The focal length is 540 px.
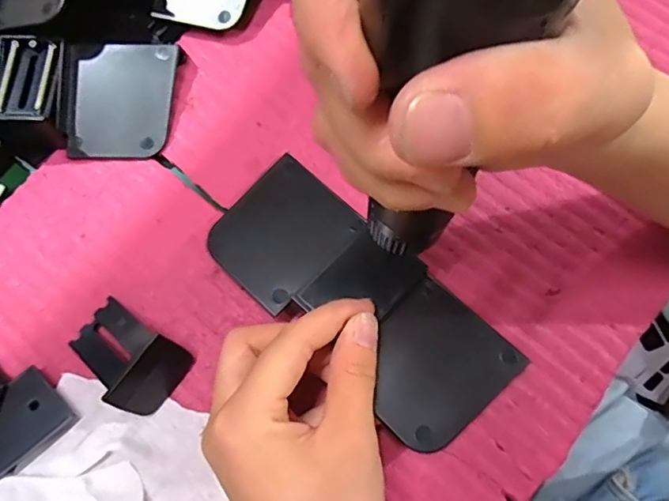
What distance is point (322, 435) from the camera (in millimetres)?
210

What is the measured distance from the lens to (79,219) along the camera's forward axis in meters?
0.312

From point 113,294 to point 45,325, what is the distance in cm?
4.0

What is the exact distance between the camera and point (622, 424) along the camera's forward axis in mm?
460

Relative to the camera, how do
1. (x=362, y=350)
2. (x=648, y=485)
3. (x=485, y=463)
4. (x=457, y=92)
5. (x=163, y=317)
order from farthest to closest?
(x=648, y=485), (x=163, y=317), (x=485, y=463), (x=362, y=350), (x=457, y=92)

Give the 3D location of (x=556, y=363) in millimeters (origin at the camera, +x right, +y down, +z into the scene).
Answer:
(113, 58, 274)

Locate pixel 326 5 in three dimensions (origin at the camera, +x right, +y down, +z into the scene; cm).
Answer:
(-0.1, -4.9, 10.7)

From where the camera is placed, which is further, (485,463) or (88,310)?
(88,310)

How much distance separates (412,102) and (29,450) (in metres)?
0.271

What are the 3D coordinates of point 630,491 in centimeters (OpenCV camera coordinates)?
(21.2, 17.2, 38.6)

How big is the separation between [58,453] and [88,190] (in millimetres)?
144

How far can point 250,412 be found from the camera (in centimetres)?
20.5

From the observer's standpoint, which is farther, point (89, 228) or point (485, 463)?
point (89, 228)

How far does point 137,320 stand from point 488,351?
7.23 inches

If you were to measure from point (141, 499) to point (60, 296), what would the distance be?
0.118m

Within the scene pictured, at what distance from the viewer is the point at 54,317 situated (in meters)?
0.296

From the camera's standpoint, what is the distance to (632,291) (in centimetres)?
28.4

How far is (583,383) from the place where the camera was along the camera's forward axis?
0.270 m

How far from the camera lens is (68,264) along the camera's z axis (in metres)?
0.306

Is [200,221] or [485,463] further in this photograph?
[200,221]

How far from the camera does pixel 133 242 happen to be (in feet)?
1.006

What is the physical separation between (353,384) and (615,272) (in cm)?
16.1

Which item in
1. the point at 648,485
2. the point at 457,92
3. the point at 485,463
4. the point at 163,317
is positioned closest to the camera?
the point at 457,92
